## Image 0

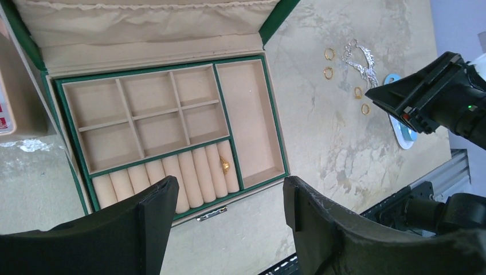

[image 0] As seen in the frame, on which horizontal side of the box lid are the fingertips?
right

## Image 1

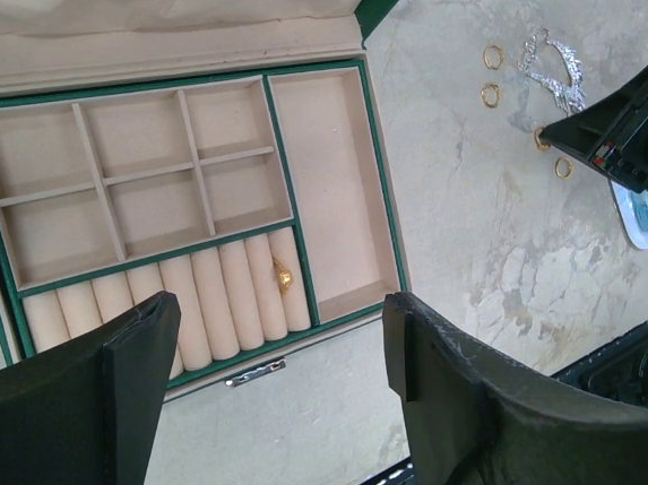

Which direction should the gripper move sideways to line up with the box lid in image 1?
left

